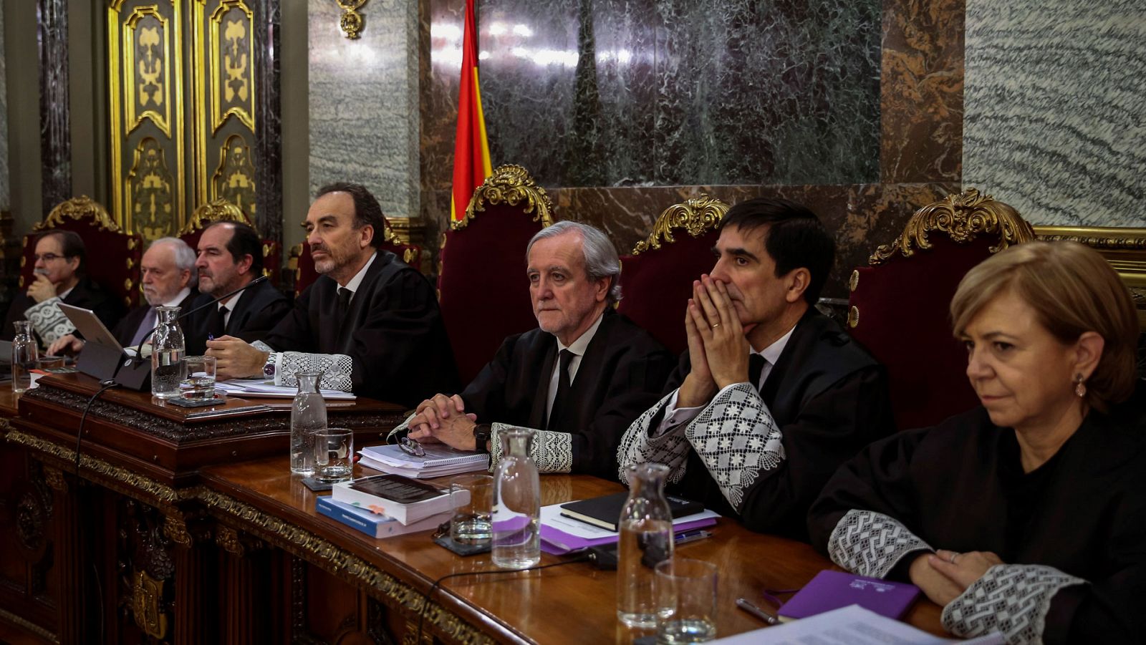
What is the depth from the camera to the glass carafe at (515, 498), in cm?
161.9
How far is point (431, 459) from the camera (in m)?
2.271
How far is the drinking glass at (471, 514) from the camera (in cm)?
176.7
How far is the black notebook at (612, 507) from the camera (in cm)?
184.2
